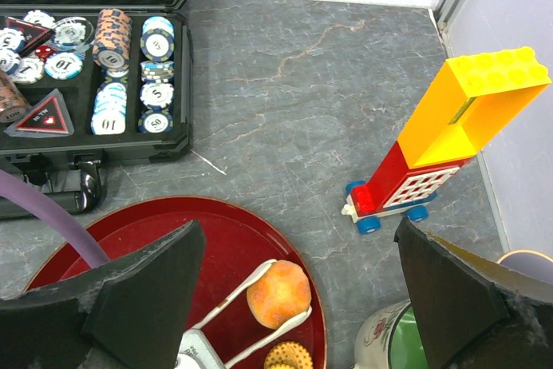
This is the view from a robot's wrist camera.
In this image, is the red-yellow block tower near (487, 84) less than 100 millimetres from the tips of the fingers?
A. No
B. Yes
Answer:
A.
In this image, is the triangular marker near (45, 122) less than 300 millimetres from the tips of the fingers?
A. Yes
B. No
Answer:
B.
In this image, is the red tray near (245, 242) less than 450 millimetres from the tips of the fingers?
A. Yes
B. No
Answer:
A.
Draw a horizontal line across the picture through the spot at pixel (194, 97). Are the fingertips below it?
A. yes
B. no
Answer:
A.
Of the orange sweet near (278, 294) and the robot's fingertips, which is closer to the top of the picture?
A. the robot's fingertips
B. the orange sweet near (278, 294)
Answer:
A.
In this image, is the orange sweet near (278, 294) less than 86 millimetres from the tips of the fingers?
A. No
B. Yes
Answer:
A.
